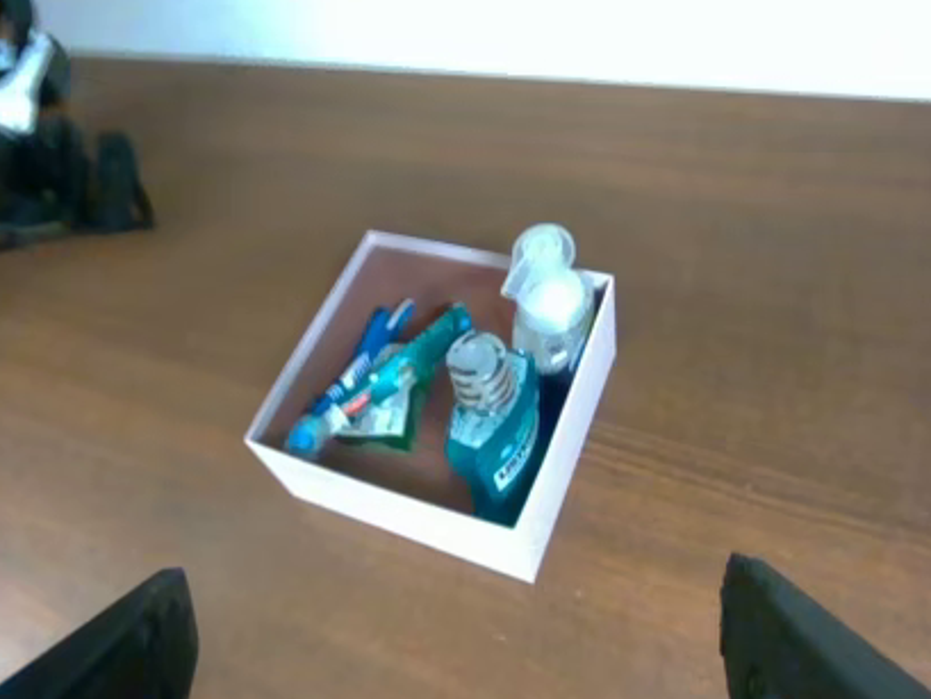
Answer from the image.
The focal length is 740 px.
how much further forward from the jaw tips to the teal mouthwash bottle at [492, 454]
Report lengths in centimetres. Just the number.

27.7

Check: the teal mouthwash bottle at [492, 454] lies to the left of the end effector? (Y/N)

N

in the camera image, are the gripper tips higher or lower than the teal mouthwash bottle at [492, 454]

lower

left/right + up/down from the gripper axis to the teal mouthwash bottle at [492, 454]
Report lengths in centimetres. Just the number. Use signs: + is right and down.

(3.4, 16.0)

